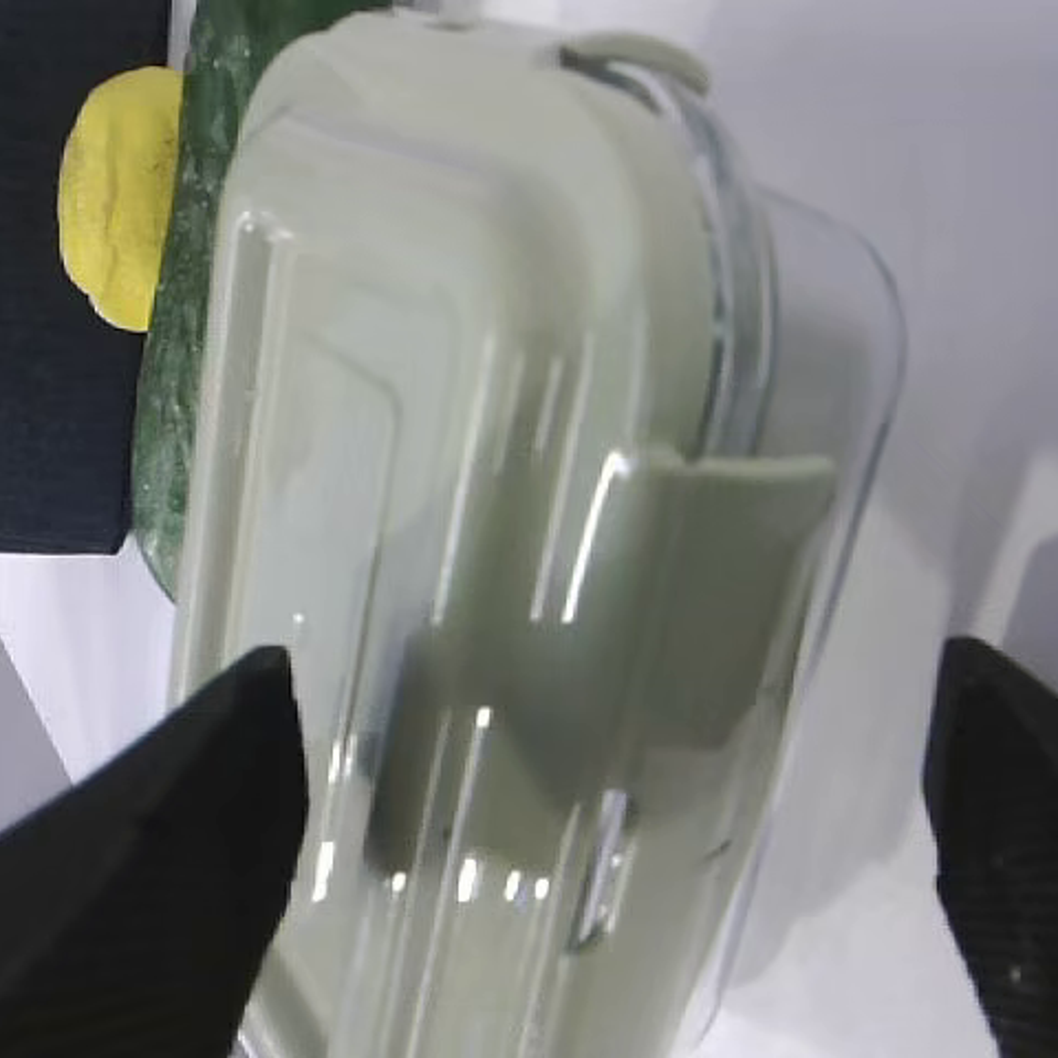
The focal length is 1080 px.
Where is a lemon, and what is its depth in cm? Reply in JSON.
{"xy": [122, 144], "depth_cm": 27.3}
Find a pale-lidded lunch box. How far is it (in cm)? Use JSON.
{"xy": [549, 386], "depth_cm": 9.4}
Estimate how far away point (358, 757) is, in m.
0.118
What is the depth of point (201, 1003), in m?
0.094
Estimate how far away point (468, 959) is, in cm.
11.2
